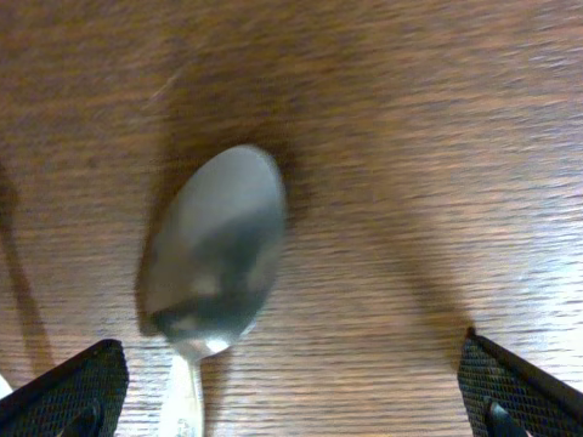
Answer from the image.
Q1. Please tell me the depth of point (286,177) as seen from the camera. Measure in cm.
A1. It's roughly 8.6 centimeters from the lens.

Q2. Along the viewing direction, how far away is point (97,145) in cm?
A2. 8.7 centimeters, roughly.

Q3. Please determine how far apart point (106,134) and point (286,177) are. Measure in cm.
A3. Approximately 4.1 centimeters.

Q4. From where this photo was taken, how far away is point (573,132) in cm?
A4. Close to 7.6 centimeters.

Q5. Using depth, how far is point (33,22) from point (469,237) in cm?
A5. Just about 10.2 centimeters.

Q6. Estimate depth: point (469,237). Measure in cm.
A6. Approximately 8.6 centimeters.

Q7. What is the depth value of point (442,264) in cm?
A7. About 8.9 centimeters from the camera.

